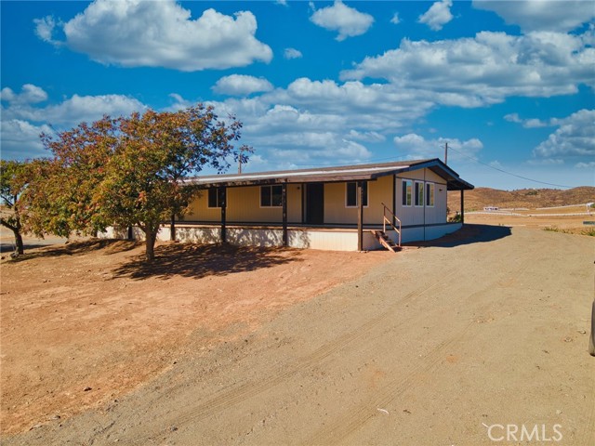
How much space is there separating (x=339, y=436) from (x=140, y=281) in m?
10.7

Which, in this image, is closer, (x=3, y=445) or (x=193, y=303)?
(x=3, y=445)

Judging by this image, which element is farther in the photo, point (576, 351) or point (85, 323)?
point (85, 323)

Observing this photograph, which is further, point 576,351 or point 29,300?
point 29,300

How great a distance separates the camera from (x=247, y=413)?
15.3 ft

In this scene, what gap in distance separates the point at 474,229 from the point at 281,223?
10564mm

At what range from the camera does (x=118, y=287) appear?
12.8 metres

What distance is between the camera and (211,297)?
34.9ft

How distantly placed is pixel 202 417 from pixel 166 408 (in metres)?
0.56

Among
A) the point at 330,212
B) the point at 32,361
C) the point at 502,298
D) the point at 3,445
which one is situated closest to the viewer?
the point at 3,445

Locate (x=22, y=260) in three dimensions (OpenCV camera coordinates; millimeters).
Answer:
(-12621, 1730, 20266)

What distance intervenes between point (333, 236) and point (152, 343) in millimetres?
9130

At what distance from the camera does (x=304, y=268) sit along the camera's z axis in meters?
13.1

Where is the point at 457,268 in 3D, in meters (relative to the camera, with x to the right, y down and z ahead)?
(4.24, 1.22, 11.67)

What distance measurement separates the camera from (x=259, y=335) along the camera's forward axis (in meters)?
7.38

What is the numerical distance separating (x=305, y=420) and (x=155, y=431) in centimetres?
151

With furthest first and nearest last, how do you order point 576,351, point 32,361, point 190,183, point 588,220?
point 588,220 → point 190,183 → point 32,361 → point 576,351

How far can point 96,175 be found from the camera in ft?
43.4

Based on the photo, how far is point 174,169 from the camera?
14305 millimetres

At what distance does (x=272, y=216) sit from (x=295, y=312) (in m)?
12.9

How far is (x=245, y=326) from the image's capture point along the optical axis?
8.04m

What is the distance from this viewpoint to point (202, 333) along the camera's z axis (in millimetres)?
7957

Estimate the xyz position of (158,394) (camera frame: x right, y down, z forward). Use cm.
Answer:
(-169, 209, 538)
